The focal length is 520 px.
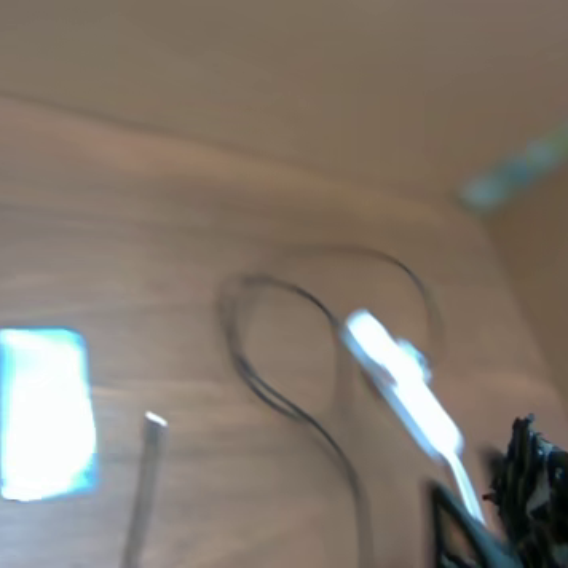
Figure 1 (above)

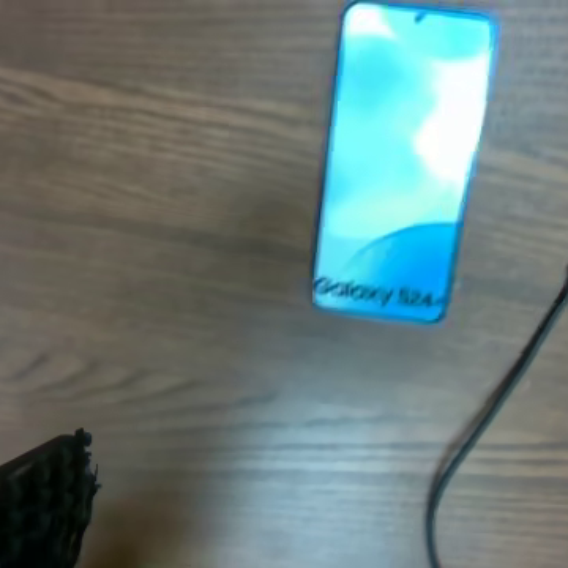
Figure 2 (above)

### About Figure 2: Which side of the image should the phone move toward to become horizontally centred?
left

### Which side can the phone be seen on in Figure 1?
left

